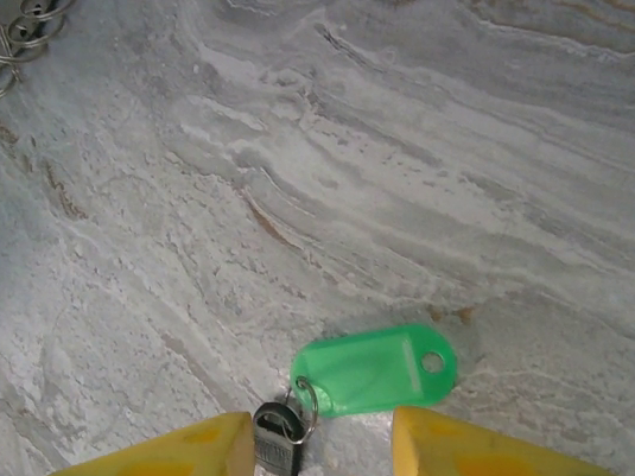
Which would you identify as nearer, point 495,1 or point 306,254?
point 495,1

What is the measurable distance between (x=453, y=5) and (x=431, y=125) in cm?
3.0

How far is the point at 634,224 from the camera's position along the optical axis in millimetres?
103

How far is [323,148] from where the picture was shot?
0.136 meters

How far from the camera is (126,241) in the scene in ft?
0.561

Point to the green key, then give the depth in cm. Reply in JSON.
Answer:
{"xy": [374, 370], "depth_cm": 12.6}

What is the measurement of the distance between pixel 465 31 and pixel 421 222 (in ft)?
0.162

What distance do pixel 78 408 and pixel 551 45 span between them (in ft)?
0.668

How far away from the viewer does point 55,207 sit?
188mm

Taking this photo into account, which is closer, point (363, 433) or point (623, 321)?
point (623, 321)

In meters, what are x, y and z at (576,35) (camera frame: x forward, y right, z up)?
(0.108, 0.060, 0.047)

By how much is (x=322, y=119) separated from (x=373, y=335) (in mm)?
64

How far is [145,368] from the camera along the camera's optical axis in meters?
0.167

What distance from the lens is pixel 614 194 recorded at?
10.4cm

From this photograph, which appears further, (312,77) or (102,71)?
(102,71)

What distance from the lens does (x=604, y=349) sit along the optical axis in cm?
10.5

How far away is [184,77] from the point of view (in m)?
0.158

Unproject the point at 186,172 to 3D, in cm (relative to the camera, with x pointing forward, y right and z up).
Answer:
(15.8, -4.4, 2.2)
